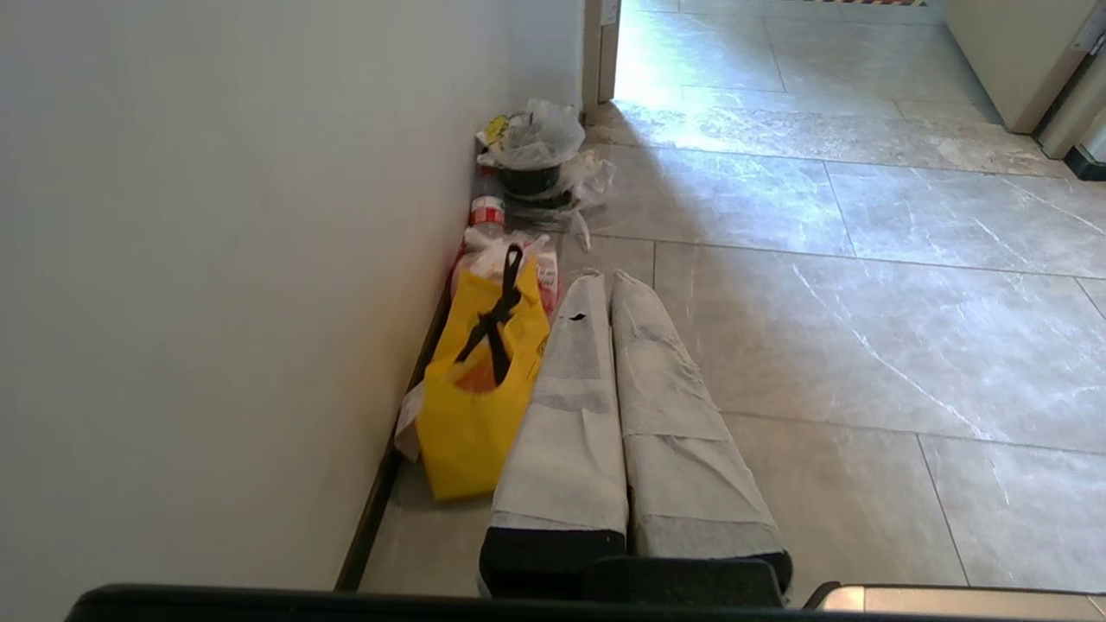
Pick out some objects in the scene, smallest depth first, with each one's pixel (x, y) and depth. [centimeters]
yellow bag: [481, 375], 70.1 cm
white plastic bag: [484, 255], 94.0 cm
white plastic bag: [546, 134], 111.3 cm
plastic bottle: [487, 216], 112.0 cm
white plastic bag: [588, 178], 120.2 cm
door: [601, 23], 140.9 cm
door: [1023, 53], 149.8 cm

